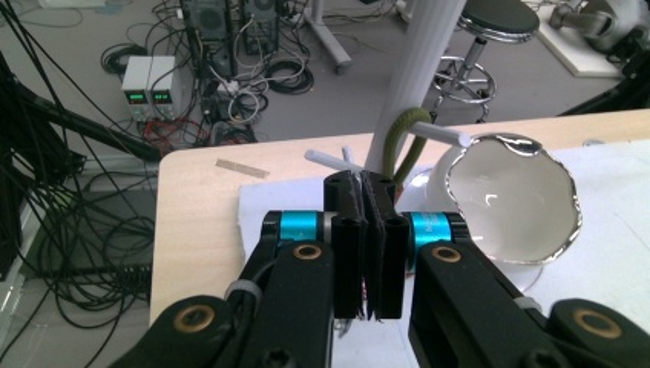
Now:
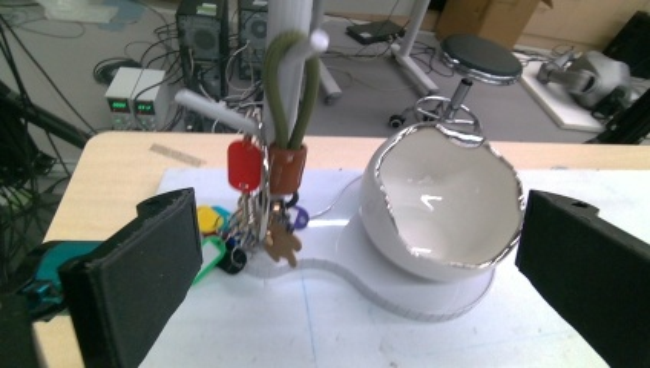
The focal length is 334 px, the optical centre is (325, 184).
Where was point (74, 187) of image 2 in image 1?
[163, 211]
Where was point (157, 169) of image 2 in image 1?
[228, 185]
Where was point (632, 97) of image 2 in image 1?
[649, 37]
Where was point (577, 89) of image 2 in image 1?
[592, 33]
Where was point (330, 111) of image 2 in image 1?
[341, 81]
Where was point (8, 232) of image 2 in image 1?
[63, 228]
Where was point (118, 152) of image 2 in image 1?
[190, 171]
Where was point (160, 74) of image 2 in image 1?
[171, 60]
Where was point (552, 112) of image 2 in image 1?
[566, 61]
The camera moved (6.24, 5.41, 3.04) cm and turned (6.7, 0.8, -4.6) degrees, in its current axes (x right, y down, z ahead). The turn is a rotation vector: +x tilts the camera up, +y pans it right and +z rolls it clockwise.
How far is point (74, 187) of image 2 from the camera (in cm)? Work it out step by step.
Same point in image 1: (163, 211)
Lens distortion: small
Without the rotation = (163, 211) rotated by (-6.7, -0.8, 4.6) degrees = (152, 237)
Parallax in x = 152 - 74 = 78 px
Pixels from centre = 152 - 325 = -173 px
Depth = (focal length * move right - pixels from centre * move ahead) / parallax = (334 * 6.24 - (-173) * 3.04) / 78 = (2084.16 - (-525.92)) / 78 = 2610.08 / 78 = 33.5 cm
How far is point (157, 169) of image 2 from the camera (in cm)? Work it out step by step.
Same point in image 1: (228, 185)
Lens distortion: small
Without the rotation = (228, 185) rotated by (-6.7, -0.8, 4.6) degrees = (221, 216)
Parallax in x = 221 - 157 = 64 px
Pixels from centre = 221 - 325 = -104 px
Depth = (focal length * move right - pixels from centre * move ahead) / parallax = (334 * 6.24 - (-104) * 3.04) / 64 = (2084.16 - (-316.16)) / 64 = 2400.32 / 64 = 37.5 cm
